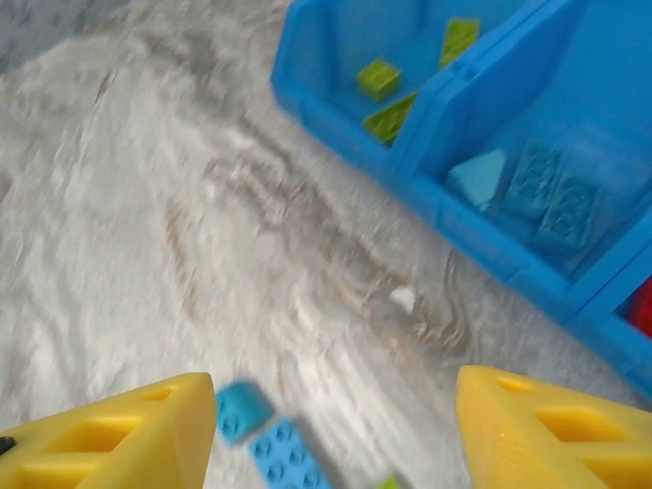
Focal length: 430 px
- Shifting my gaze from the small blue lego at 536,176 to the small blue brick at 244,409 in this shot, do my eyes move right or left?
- left
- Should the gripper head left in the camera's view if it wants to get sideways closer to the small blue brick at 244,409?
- yes
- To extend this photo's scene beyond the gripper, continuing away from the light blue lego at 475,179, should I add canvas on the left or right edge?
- left
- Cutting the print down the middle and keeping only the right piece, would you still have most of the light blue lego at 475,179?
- yes
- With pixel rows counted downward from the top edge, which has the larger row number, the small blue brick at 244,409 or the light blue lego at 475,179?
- the small blue brick
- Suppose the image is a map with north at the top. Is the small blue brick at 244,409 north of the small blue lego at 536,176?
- no
